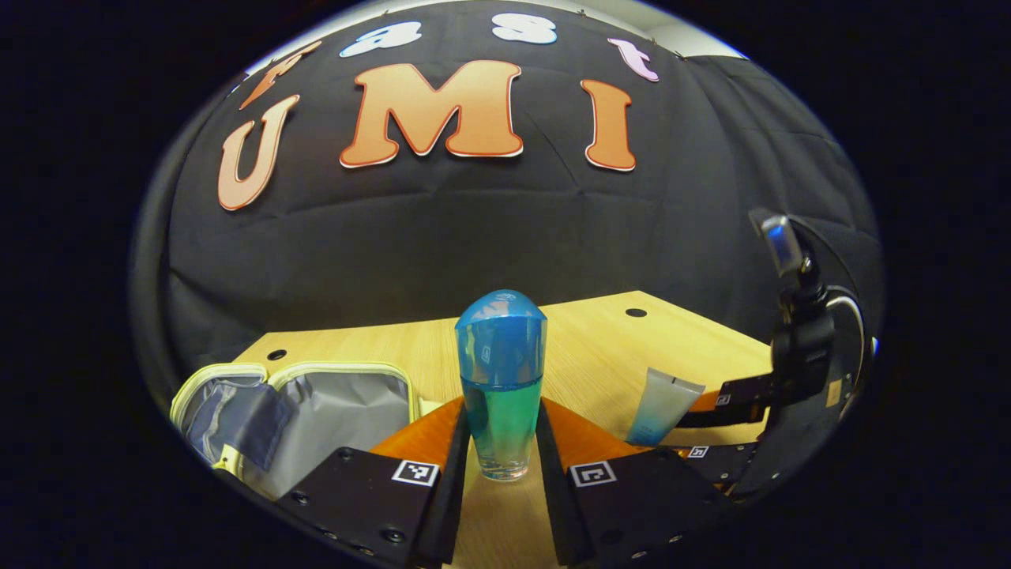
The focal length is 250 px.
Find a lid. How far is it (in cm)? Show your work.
Location: (503, 322)
Opposite edges: (456, 337), (545, 337)
Size in pixels = 545 - 456 = 89 px
True size ≈ 3.6 cm
Depth = focal length * true size / size in pixels = 250 * 3.6 / 89 = 10.1 cm
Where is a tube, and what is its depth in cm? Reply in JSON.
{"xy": [672, 393], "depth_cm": 14.6}
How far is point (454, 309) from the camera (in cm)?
59.7
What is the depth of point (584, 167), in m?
0.515
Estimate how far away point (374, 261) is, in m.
0.497
